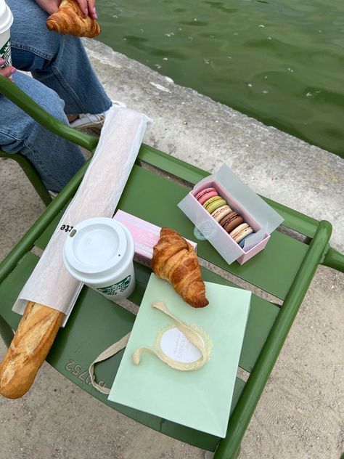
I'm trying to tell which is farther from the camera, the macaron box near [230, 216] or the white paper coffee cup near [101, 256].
Of the macaron box near [230, 216] and the white paper coffee cup near [101, 256], the more distant from the viewpoint is the macaron box.
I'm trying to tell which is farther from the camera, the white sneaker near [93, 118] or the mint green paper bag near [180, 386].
Of the white sneaker near [93, 118] and the mint green paper bag near [180, 386], the more distant from the viewpoint is the white sneaker.
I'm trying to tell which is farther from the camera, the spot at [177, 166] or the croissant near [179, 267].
Of the spot at [177, 166] and the croissant near [179, 267], the more distant from the viewpoint is the spot at [177, 166].
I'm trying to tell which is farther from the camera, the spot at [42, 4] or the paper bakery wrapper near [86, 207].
Of the spot at [42, 4] and the paper bakery wrapper near [86, 207], the more distant from the viewpoint is the spot at [42, 4].
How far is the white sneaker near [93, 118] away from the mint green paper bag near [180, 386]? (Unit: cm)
Straight-line distance, the white sneaker near [93, 118] to the mint green paper bag near [180, 386]: 76.3 centimetres.
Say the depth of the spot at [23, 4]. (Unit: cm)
From where the picture was taken, the spot at [23, 4] is about 104.5 centimetres away.
